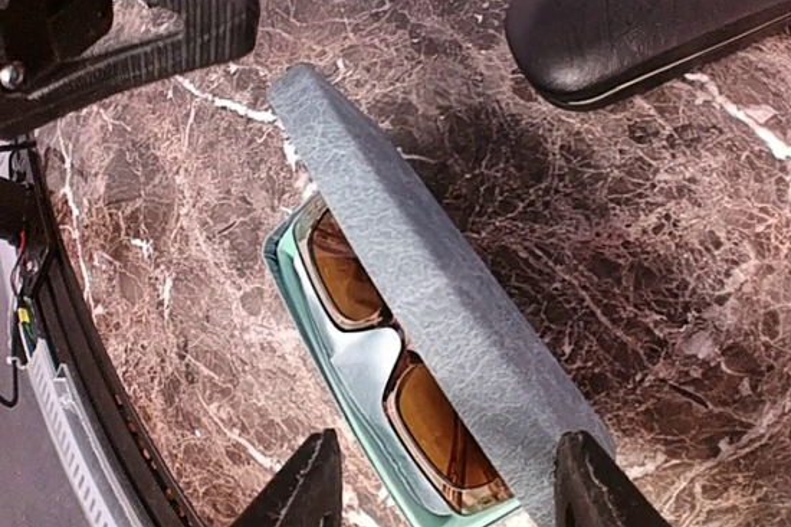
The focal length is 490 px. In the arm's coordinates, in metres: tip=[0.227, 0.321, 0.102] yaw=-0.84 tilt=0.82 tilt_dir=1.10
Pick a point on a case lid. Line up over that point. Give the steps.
Case lid: pixel (506, 386)
Spot straight below the gripper: (472, 445)
Gap right in the picture: about 0.009 m
Gap up in the picture: about 0.015 m
Picture right, in the arm's axes = (cos(yaw), sin(yaw)) = (cos(-0.84), sin(-0.84)) = (0.667, -0.745)
Picture up, in the arm's axes = (-sin(yaw), cos(yaw)) = (0.745, 0.667)
Move = gap right * picture right + gap up * picture up = 0.009 * (0.667, -0.745) + 0.015 * (0.745, 0.667) = (0.017, 0.003) m
Goal = tip + move = (0.227, 0.321) + (0.017, 0.003) = (0.244, 0.324) m
Distance to move = sqrt(0.017^2 + 0.003^2) = 0.017 m
Already lined up (within 0.02 m)? 0.017 < 0.02, so yes
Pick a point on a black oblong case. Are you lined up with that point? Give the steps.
Black oblong case: pixel (659, 0)
Spot straight below the gripper: (472, 445)
Gap right in the picture: about 0.065 m
Gap up in the picture: about 0.144 m
Picture right, in the arm's axes = (cos(yaw), sin(yaw)) = (cos(-0.84), sin(-0.84)) = (0.667, -0.745)
Picture up, in the arm's axes = (-sin(yaw), cos(yaw)) = (0.745, 0.667)
Move = gap right * picture right + gap up * picture up = 0.065 * (0.667, -0.745) + 0.144 * (0.745, 0.667) = (0.151, 0.048) m
Goal = tip + move = (0.227, 0.321) + (0.151, 0.048) = (0.378, 0.369) m
Distance to move = sqrt(0.151^2 + 0.048^2) = 0.158 m
Lined up (within 0.02 m)? 0.158 >= 0.02, so no
